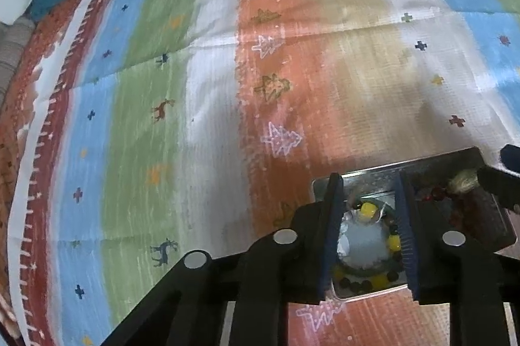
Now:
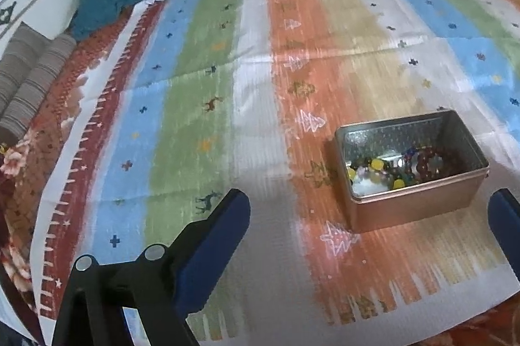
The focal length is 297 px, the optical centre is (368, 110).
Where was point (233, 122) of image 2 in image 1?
[186, 138]
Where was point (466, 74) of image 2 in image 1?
[486, 66]
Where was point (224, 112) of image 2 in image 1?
[175, 123]
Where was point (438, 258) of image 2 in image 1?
[436, 337]
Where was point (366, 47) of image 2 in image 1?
[360, 22]
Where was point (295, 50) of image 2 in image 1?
[268, 25]
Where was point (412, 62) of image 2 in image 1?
[420, 45]
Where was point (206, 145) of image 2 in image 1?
[155, 173]
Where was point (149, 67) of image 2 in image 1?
[99, 53]
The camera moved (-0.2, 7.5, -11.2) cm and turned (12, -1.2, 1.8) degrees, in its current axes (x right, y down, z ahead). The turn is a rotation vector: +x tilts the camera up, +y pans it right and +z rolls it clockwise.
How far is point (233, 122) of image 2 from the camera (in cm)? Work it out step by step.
In image 1: (186, 138)
Lens distortion: too large to triangulate
Depth ~ 37.3 cm
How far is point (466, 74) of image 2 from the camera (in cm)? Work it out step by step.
In image 1: (486, 66)
Lens distortion: too large to triangulate
Depth ~ 48.2 cm
